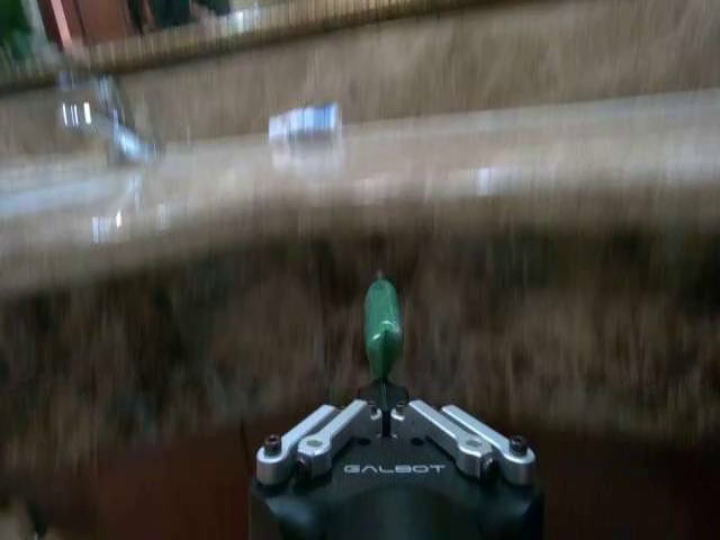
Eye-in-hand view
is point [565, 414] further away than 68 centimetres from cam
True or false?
False
